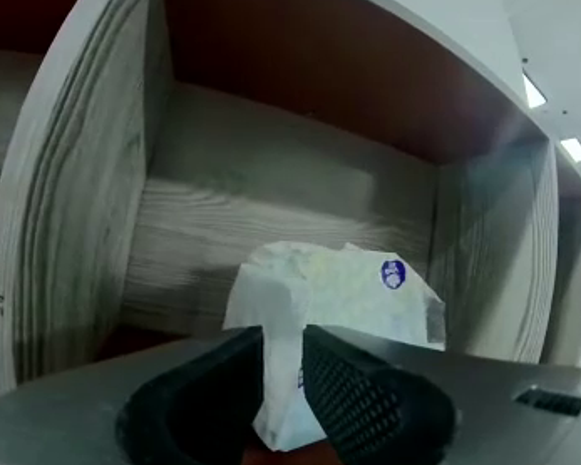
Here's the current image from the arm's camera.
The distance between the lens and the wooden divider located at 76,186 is 7.7 centimetres.
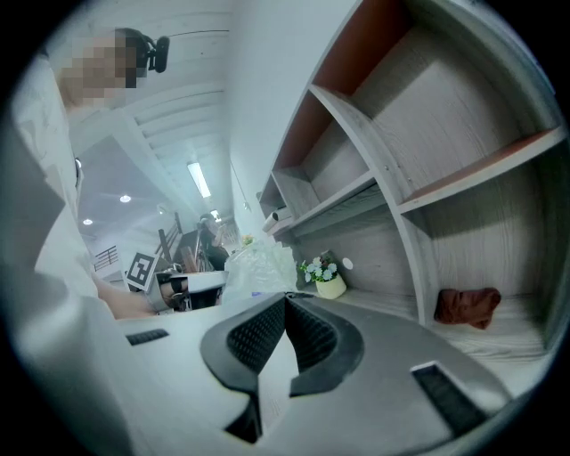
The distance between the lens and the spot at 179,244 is 366.9 centimetres.
